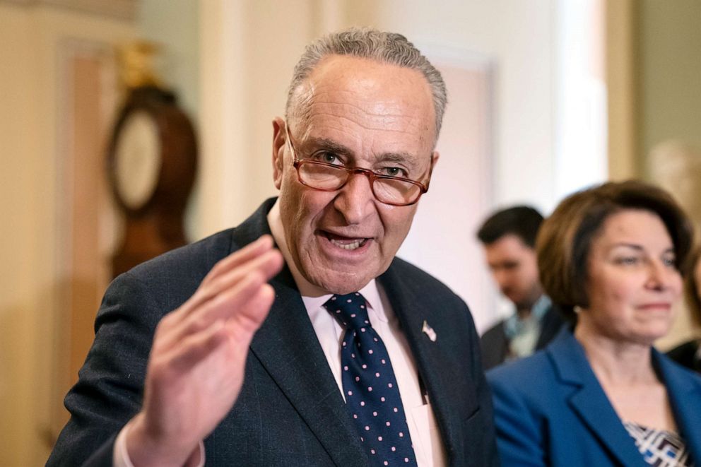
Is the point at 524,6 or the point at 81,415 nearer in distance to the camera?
the point at 81,415

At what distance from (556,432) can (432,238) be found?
269 centimetres

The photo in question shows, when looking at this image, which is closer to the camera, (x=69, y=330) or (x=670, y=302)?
(x=670, y=302)

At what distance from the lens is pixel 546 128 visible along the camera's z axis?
16.8 feet

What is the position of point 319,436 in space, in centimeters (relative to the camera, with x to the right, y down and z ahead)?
(-5, 34, 132)

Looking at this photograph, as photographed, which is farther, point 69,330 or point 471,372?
point 69,330

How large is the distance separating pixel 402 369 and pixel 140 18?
4.00 metres

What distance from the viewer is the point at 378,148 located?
4.41 ft

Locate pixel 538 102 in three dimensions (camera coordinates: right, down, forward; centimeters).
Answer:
(121, -85, 509)

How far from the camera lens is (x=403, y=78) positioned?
55.2 inches

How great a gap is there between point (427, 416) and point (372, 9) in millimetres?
2927

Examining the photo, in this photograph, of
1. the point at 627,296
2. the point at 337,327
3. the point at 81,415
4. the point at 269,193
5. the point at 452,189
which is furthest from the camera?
the point at 452,189

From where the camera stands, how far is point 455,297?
1841 mm

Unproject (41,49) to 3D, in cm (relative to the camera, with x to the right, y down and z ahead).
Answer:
(-194, -116, 497)

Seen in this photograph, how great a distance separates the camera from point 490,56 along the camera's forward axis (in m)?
4.86

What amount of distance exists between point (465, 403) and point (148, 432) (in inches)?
33.5

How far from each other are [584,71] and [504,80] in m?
0.63

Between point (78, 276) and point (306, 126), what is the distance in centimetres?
410

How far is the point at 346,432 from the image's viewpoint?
4.37ft

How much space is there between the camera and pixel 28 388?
4918 millimetres

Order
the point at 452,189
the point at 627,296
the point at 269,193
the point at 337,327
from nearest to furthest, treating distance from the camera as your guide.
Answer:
the point at 337,327
the point at 627,296
the point at 269,193
the point at 452,189

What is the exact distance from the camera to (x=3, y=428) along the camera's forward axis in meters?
4.87

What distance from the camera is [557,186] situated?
5148mm
